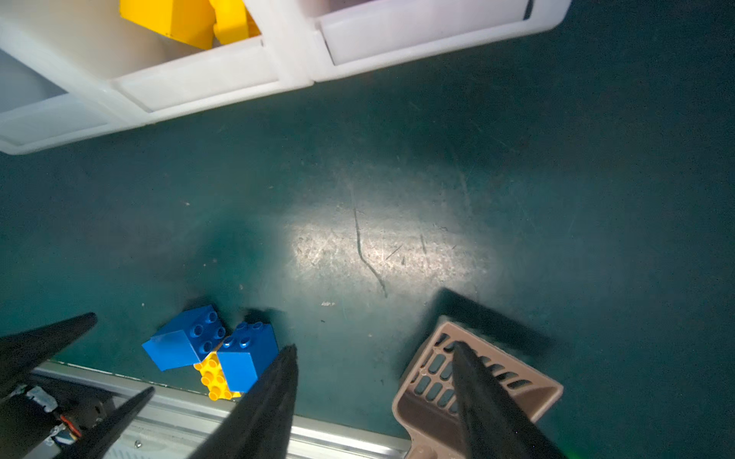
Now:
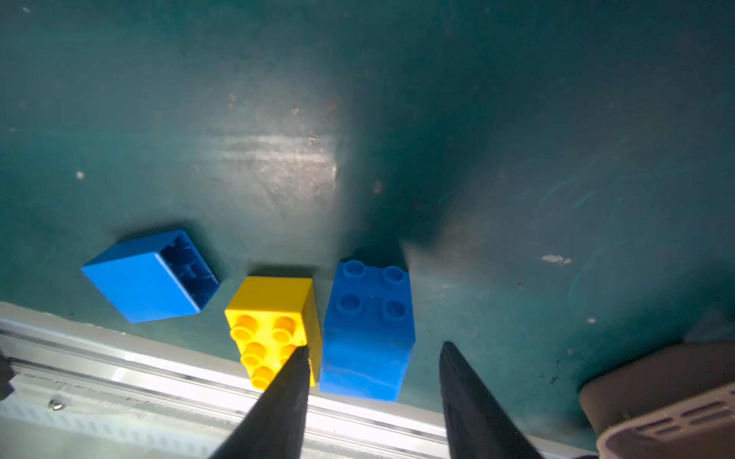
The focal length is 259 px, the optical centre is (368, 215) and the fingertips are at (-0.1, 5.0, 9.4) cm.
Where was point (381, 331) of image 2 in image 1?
[237, 351]
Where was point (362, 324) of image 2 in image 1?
[230, 349]
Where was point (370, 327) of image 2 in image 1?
[233, 350]
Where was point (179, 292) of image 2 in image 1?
[188, 346]
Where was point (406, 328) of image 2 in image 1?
[248, 349]
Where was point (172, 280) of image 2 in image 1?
[185, 339]
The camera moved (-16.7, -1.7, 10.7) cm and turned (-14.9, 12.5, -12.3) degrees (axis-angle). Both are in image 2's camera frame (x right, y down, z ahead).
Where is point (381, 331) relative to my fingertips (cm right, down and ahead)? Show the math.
Match in image 1: (237, 351)
Lens distortion: small
Corrected for the turn = (237, 351) rotated by (14.9, -12.5, 12.3) degrees = (150, 250)
Disparity in x = 150 - 381 = -231 px
Pixels from centre = 150 - 368 = -218 px
Depth = (focal length · move right - pixels from centre · move ahead) / disparity = (259 · (-16.7) - (-218) · 10.7) / (-231) = (-4325.3 - (-2332.6)) / (-231) = -1992.7 / (-231) = 8.6 cm
Right of the camera ≈ 0.4 cm
Down from the camera ≈ 3.7 cm
From the fingertips = (right, down, depth) - fingertips = (0.4, 3.7, 8.6) - (-0.1, 5.0, 9.4) = (0.5, -1.3, -0.8) cm
Would closing now pinch that exact spot? maybe
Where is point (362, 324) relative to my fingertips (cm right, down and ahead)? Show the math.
Match in image 1: (230, 349)
Lens distortion: small
Corrected for the turn = (230, 349) rotated by (14.9, -12.5, 12.3) degrees = (142, 247)
Disparity in x = 142 - 362 = -220 px
Pixels from centre = 142 - 368 = -226 px
Depth = (focal length · move right - pixels from centre · move ahead) / disparity = (259 · (-16.7) - (-226) · 10.7) / (-220) = (-4325.3 - (-2418.2)) / (-220) = -1907.1 / (-220) = 8.7 cm
Right of the camera ≈ -0.2 cm
Down from the camera ≈ 3.4 cm
From the fingertips = (right, down, depth) - fingertips = (-0.2, 3.4, 8.7) - (-0.1, 5.0, 9.4) = (-0.1, -1.6, -0.7) cm
Would closing now pinch that exact spot? maybe
